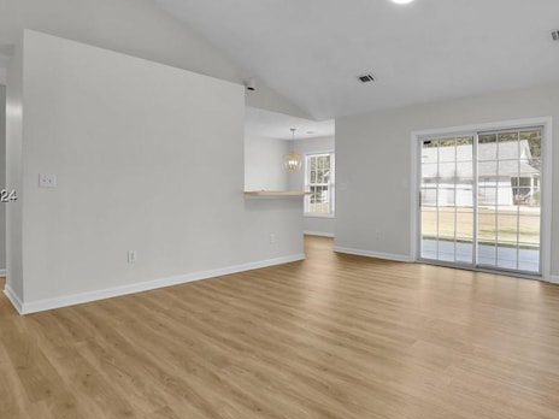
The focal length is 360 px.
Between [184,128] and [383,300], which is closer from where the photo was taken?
[383,300]

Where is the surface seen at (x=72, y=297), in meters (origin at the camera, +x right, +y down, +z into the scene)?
(-1.99, 0.85, 3.69)

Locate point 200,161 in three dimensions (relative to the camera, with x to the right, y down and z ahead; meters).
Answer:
(-0.97, -0.60, 4.58)

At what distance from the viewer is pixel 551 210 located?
422 cm

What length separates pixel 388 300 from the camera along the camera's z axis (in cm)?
362

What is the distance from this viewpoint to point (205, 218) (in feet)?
15.2

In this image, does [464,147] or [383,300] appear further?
[464,147]

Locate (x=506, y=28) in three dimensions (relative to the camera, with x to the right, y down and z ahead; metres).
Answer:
(2.37, -1.89, 3.52)

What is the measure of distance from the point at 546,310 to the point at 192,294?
3.51 meters

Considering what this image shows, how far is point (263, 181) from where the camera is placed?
9351mm

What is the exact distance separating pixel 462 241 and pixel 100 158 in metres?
4.85

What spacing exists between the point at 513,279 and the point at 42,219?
5.29 meters

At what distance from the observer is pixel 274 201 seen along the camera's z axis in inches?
214

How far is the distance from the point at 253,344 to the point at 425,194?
402 cm

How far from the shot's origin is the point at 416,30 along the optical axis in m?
3.88

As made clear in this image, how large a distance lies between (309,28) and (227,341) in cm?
359

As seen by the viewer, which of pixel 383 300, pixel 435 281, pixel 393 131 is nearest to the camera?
pixel 383 300

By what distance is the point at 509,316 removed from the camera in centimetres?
309

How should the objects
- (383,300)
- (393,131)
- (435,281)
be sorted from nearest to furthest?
(383,300)
(435,281)
(393,131)

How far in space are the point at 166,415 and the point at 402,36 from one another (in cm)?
422

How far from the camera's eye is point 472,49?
395 cm

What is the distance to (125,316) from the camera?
3.32 metres

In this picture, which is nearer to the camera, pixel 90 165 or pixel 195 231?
pixel 90 165
